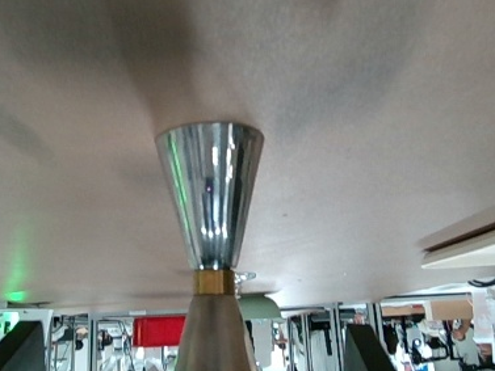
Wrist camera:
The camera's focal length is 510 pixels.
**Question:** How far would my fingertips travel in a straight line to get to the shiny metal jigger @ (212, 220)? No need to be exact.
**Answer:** 4 cm

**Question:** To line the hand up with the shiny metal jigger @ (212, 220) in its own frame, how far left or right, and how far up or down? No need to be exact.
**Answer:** 1 cm to the right; 4 cm up

